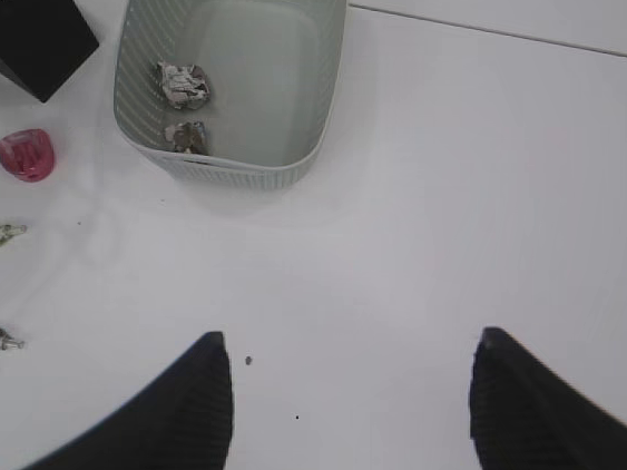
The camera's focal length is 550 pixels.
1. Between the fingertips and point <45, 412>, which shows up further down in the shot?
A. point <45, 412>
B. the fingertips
A
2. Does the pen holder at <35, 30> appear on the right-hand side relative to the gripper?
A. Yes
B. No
B
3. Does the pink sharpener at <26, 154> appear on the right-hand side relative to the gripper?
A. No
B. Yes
A
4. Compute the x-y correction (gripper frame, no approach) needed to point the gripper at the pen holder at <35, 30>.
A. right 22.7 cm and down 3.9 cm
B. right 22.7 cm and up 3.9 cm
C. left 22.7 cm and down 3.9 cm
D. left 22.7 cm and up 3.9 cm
D
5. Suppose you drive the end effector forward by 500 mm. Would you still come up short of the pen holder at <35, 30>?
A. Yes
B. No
B
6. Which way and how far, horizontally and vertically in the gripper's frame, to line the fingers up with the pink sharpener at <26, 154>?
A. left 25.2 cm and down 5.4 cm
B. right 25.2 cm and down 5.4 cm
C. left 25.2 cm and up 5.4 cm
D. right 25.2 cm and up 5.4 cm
A
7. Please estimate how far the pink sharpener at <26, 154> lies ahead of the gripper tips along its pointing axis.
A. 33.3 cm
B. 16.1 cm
A
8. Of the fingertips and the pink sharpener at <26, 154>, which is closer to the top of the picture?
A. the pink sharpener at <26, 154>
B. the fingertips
A
